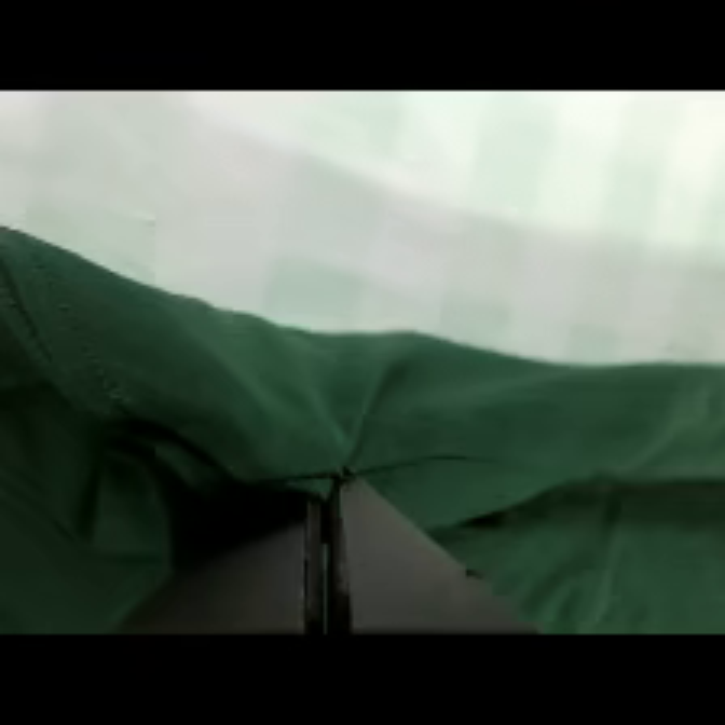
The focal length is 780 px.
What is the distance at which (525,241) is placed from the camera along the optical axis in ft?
1.060

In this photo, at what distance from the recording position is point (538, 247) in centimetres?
32.7

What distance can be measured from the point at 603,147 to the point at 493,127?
0.065 meters

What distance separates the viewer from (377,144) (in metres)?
0.276

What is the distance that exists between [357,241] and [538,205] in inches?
3.60

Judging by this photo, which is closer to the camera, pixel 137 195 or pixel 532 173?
pixel 137 195

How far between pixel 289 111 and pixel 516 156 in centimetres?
10.5

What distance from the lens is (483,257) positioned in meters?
0.312

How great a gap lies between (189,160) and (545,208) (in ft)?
0.519

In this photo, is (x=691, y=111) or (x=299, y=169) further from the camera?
(x=691, y=111)

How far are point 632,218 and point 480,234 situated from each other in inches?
3.64

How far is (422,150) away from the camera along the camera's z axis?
11.32 inches

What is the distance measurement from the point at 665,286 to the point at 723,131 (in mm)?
82

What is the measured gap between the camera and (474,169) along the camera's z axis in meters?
0.302

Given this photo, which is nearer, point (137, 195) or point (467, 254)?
point (137, 195)

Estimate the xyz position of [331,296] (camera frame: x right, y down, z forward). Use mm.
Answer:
(-2, -28, 277)

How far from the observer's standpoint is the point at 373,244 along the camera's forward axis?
0.929ft

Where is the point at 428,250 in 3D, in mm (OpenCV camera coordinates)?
(35, -47, 297)

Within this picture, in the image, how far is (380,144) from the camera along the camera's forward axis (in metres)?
0.277

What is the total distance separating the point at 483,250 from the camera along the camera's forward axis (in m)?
0.311

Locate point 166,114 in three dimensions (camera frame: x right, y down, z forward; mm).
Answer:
(-51, -78, 234)
